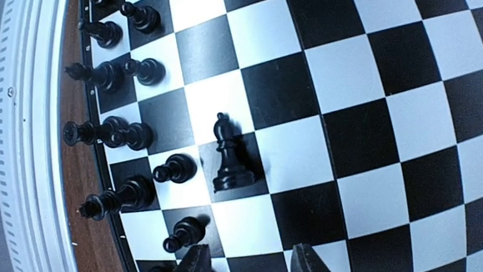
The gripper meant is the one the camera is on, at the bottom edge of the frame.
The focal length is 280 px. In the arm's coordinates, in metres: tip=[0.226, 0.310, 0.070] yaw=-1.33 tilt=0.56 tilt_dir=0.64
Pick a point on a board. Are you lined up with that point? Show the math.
Board: pixel (344, 34)
Going straight down, the gripper lands at: (270, 225)
Gap right in the picture ~ 0.039 m
Gap up in the picture ~ 0.091 m
Picture right, in the arm's axes = (cos(yaw), sin(yaw)) = (cos(-1.33), sin(-1.33)) = (0.238, -0.971)
Picture up, in the arm's axes = (-sin(yaw), cos(yaw)) = (0.971, 0.238)
Move = gap right * picture right + gap up * picture up = 0.039 * (0.238, -0.971) + 0.091 * (0.971, 0.238) = (0.098, -0.016) m
New position = tip + move = (0.226, 0.310) + (0.098, -0.016) = (0.324, 0.294) m
Distance to move = sqrt(0.098**2 + (-0.016)**2) = 0.099 m
Lined up (within 0.02 m)? 0.099 >= 0.02, so no
